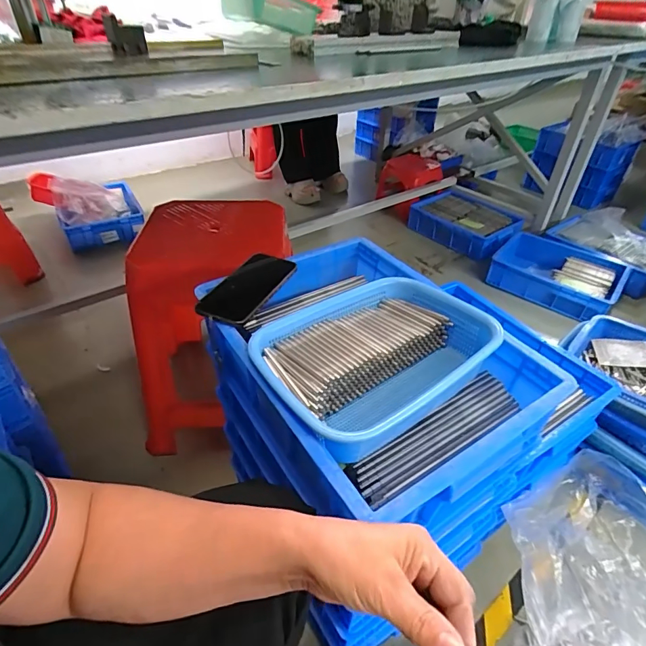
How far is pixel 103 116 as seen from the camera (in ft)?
1.433

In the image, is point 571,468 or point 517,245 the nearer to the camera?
point 571,468

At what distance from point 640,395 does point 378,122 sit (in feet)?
6.643

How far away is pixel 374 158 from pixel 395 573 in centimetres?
264.5

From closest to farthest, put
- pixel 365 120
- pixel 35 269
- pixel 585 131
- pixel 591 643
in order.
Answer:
pixel 591 643, pixel 35 269, pixel 585 131, pixel 365 120

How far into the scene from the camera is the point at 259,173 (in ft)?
6.880

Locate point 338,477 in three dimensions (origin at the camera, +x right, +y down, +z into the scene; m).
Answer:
(0.014, 0.138, 0.368)

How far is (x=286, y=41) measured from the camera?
1.042 m

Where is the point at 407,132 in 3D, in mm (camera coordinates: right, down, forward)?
(484, -1085, 2346)

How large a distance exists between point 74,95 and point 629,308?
1715mm

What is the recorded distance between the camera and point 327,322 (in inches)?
21.79

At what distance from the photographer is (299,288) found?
68.0 centimetres

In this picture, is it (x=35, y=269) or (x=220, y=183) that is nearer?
(x=35, y=269)

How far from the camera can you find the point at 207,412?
0.864 m

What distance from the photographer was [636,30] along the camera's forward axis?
1328 mm

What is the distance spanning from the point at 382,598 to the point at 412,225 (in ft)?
5.855

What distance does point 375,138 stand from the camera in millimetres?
2444

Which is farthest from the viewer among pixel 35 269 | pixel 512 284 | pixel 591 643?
pixel 512 284

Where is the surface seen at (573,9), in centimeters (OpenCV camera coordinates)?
(74.7, -93.7, 123.0)

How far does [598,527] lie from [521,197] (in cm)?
187.4

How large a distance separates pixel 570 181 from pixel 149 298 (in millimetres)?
1746

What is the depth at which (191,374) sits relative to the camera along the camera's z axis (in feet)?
4.124
